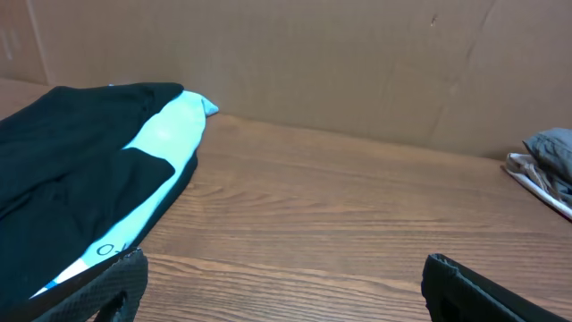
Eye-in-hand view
What distance along the pointing axis separates the jaws from the dark cloth @ 72,208 in centimeters? Answer in JSON. -> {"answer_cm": 14.9}
Estimate the left/right move needed to align the gripper with the dark cloth @ 72,208. I need it in centimeters. Answer in JSON. Positive means right. -> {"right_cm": -19.8}
